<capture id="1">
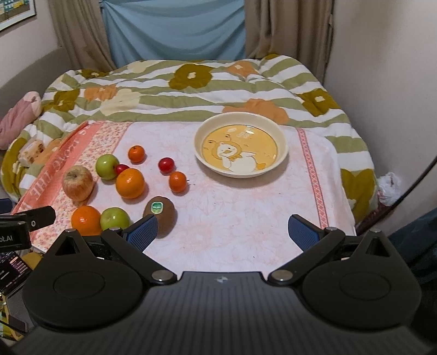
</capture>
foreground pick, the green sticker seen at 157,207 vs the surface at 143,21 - the green sticker seen at 157,207
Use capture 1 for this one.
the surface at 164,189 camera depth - 37.7 centimeters
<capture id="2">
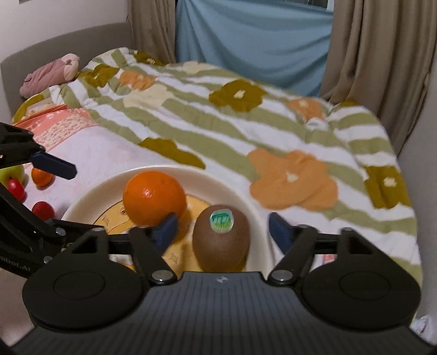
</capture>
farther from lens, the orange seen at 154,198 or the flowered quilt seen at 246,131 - the flowered quilt
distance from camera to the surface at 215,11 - 113.5 centimeters
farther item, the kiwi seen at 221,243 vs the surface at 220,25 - the surface at 220,25
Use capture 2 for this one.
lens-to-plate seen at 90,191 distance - 18.5 centimeters
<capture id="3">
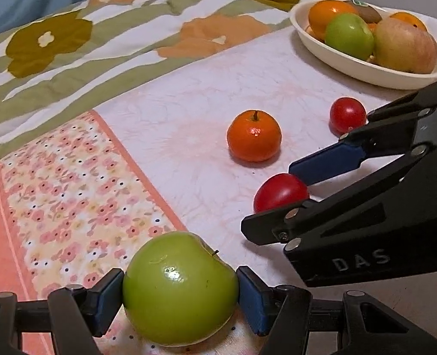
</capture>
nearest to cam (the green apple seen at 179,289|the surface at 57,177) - the green apple seen at 179,289
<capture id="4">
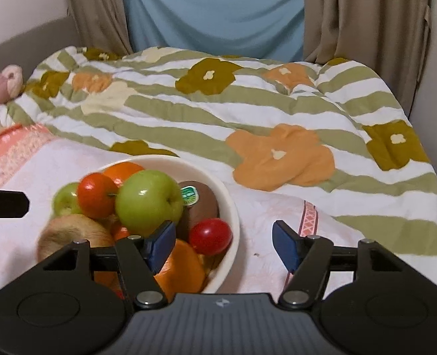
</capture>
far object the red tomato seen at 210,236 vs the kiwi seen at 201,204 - the kiwi
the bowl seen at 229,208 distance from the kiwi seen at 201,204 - 2.5 centimeters
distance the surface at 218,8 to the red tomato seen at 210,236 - 142.3 centimeters
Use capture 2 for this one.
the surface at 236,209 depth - 17.5 centimeters
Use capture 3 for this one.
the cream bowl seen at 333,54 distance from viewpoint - 28.1 centimeters
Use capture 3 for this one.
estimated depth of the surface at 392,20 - 26.1 centimeters
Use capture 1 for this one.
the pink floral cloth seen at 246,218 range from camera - 33.3 centimeters
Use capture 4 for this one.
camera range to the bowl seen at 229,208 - 21.9 centimeters
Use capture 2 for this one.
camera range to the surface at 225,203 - 20.7 centimeters
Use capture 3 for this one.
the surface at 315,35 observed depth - 33.6 centimeters
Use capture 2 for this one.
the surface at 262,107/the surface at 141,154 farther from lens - the surface at 262,107
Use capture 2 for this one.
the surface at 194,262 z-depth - 17.1 centimeters
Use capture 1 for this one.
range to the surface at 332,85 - 123.5 centimeters
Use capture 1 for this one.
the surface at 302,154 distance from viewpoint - 43.2 centimeters
